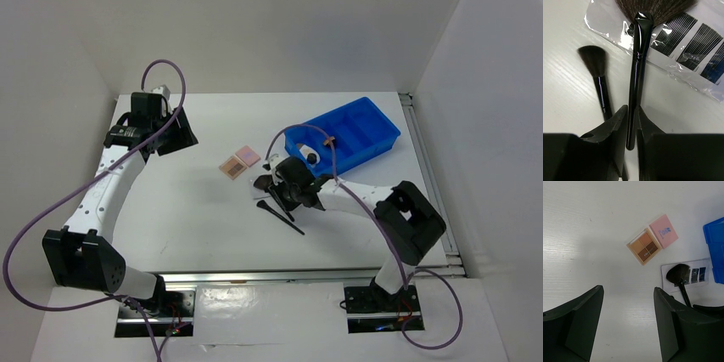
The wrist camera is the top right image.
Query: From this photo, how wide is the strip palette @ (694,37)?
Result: The breadth of the strip palette @ (694,37) is about 22 mm.
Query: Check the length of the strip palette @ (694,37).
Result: Along its longest axis, the strip palette @ (694,37) measures 44 mm.
